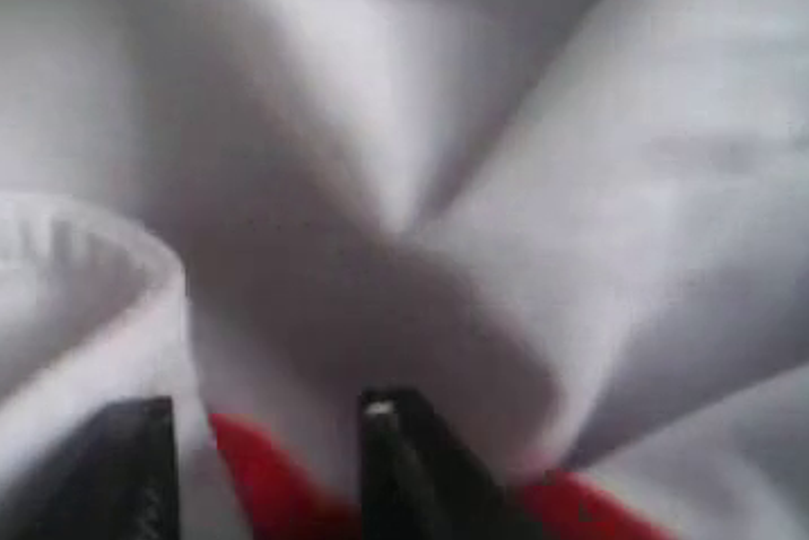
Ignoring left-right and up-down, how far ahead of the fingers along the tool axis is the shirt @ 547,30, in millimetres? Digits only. 33
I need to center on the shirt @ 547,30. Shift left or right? right
